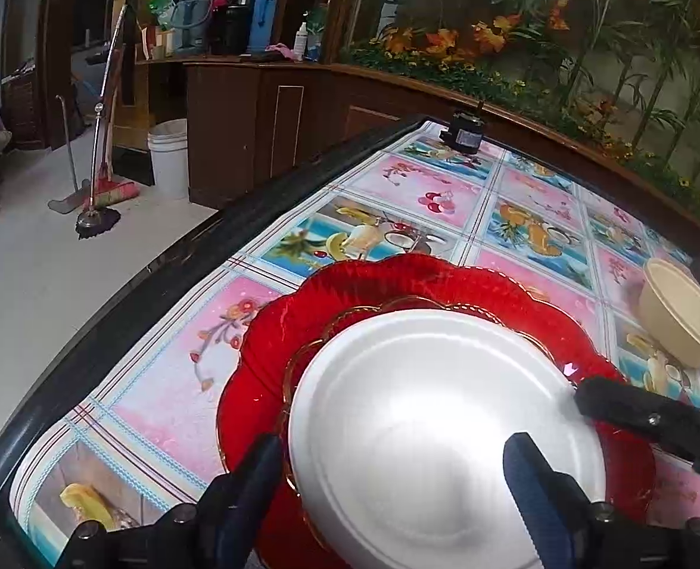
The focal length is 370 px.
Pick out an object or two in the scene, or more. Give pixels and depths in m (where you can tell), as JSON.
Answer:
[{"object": "large red scalloped plate", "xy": [454, 290], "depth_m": 0.210}, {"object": "beige bowl", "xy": [687, 319]}, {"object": "small dark jar", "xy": [467, 135], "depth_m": 0.524}, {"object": "white foam plate", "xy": [430, 450], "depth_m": 0.145}, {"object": "fruit-print tablecloth", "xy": [430, 193], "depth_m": 0.390}]

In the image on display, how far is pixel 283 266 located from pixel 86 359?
5.89 inches

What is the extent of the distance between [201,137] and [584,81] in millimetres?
1570

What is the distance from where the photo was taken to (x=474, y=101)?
112.9 cm

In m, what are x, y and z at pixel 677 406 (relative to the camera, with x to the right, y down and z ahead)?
(0.119, 0.040, 0.088)

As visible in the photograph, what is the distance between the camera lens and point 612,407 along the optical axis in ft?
0.368

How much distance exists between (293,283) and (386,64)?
1.285 metres

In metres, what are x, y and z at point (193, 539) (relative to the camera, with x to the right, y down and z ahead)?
(-0.037, 0.053, 0.060)

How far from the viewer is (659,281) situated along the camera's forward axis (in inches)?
12.07

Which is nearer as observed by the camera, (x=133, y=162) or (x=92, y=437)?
(x=92, y=437)

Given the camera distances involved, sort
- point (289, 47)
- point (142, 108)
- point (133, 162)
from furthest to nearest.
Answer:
1. point (133, 162)
2. point (142, 108)
3. point (289, 47)

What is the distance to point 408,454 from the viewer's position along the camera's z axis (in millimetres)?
143

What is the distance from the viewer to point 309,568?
0.083 metres

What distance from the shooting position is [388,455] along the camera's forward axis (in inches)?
5.54

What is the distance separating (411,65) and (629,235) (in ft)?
3.437

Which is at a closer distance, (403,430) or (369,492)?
(369,492)

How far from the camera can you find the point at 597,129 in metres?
1.032

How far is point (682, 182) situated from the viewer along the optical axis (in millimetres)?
944
